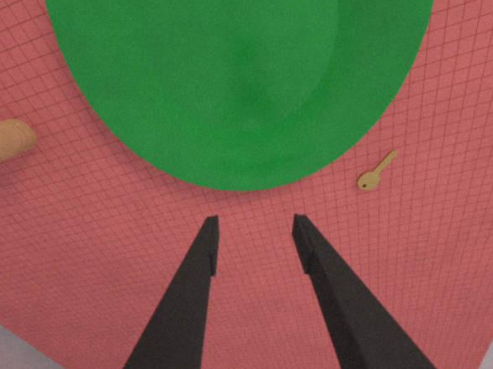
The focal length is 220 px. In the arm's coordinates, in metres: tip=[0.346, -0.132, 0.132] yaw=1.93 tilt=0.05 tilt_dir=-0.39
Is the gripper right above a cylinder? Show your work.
Cylinder: at (0, 142)
Spot straight below the gripper: (251, 161)
Error right in the image ≈ -0.199 m
Error up in the image ≈ 0.025 m
Image right, in the arm's axes = (cos(yaw), sin(yaw)) = (cos(1.93), sin(1.93)) = (-0.352, 0.936)
Image up, in the arm's axes = (-sin(yaw), cos(yaw)) = (-0.936, -0.352)
Move = error right · image right + error up · image up = -0.199 · (-0.352, 0.936) + 0.025 · (-0.936, -0.352) = (0.047, -0.195) m
Goal = tip + move = (0.346, -0.132) + (0.047, -0.195) = (0.393, -0.327) m
Distance to move = √(0.047² + (-0.195)²) = 0.201 m
Lined up (within 0.02 m)? 0.201 ≥ 0.02, so no
